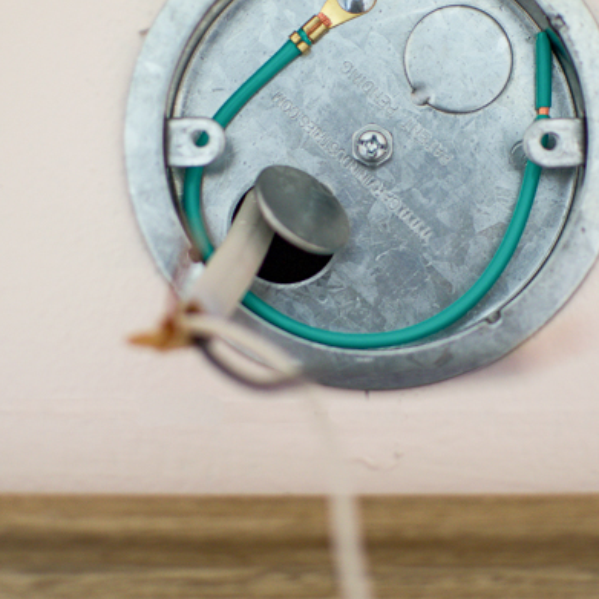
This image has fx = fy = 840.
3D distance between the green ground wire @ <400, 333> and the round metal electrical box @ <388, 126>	4 centimeters.
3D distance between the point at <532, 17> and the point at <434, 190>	4 centimeters.
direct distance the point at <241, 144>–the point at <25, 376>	6 centimeters.
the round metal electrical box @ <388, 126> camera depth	17 centimeters.
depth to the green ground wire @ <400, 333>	16 centimeters.
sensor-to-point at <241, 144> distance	17 centimeters.
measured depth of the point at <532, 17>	18 centimeters.
